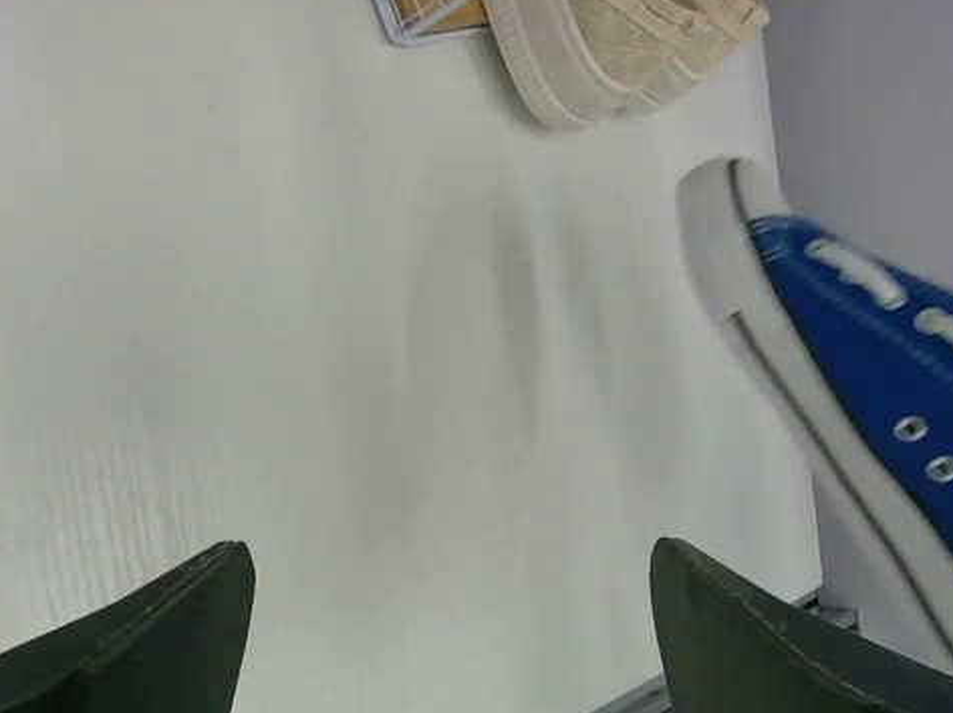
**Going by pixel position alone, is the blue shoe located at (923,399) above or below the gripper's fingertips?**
Above.

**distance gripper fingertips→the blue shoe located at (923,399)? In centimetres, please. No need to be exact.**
Approximately 21 cm.

